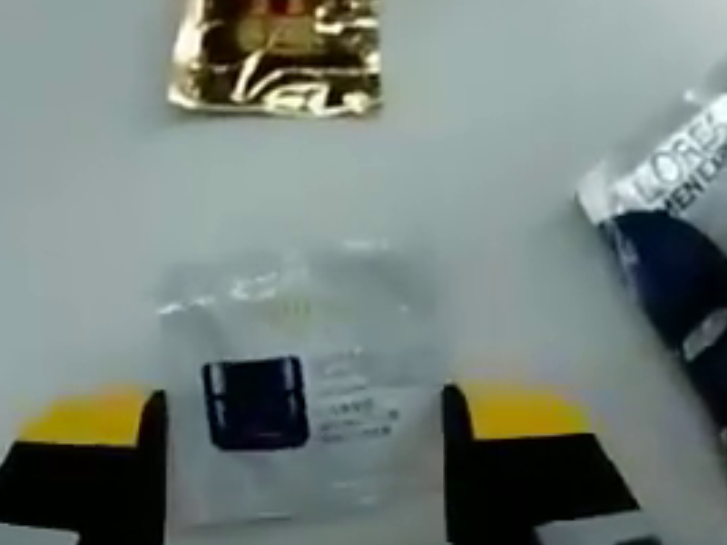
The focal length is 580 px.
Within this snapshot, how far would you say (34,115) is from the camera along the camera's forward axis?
0.151 metres

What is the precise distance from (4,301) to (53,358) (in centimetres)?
2.2

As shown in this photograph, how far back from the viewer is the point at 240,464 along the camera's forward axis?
13.3 centimetres

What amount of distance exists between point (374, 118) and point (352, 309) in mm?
57

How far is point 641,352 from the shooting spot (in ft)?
0.528

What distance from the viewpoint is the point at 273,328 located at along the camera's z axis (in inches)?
5.76

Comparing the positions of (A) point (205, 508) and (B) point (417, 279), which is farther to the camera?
(B) point (417, 279)

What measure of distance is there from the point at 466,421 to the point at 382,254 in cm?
6.9

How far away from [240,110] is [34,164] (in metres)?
0.065

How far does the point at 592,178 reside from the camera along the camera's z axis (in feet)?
0.549

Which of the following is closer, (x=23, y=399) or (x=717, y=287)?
(x=23, y=399)

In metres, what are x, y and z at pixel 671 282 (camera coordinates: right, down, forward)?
(0.096, 0.008, 0.163)

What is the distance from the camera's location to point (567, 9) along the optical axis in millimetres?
185

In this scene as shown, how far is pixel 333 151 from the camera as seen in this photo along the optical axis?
162 millimetres

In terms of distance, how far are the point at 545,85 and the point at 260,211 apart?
10.1 centimetres

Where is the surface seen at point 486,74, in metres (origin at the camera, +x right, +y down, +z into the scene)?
(0.040, -0.061, 0.173)

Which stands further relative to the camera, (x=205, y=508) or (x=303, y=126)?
(x=303, y=126)

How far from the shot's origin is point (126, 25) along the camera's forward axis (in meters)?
0.161

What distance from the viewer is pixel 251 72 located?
0.535ft

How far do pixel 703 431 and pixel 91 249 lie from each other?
19.4 centimetres

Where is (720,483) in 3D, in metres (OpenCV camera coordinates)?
(0.118, 0.076, 0.155)
